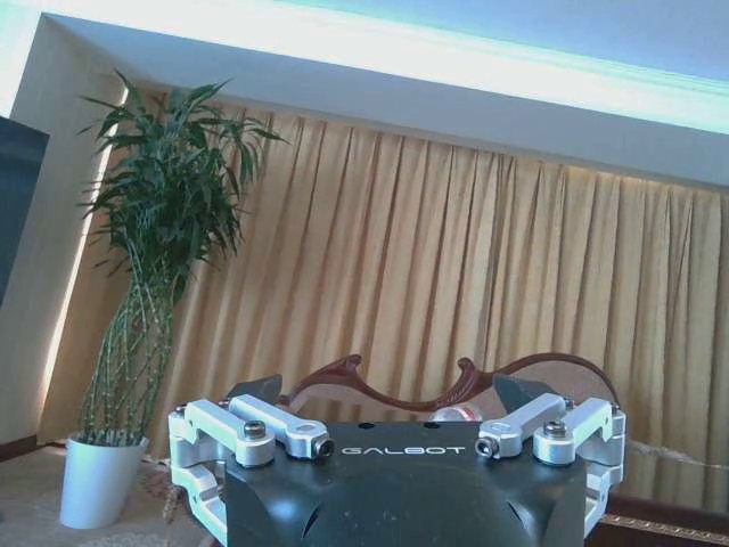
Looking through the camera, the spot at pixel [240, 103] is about 2895mm away.
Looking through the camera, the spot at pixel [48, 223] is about 2481mm away.
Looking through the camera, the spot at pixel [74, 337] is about 2713mm away.
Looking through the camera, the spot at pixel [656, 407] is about 2734mm away.
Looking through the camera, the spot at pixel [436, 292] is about 2826mm away.
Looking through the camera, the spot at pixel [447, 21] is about 2092mm away.
